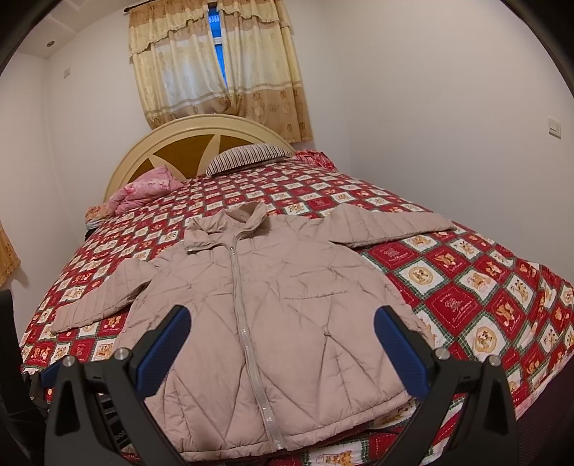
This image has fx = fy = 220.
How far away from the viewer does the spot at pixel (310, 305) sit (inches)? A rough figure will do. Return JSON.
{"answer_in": 12}

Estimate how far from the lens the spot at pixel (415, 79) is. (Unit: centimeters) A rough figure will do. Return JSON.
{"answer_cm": 87}

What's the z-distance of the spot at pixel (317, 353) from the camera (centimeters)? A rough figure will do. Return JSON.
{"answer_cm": 24}

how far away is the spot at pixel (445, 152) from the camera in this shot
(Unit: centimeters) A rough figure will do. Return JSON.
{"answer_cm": 94}

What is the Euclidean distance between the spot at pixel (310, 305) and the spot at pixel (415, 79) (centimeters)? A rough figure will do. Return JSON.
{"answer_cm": 142}

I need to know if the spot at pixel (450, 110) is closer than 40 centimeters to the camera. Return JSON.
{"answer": false}

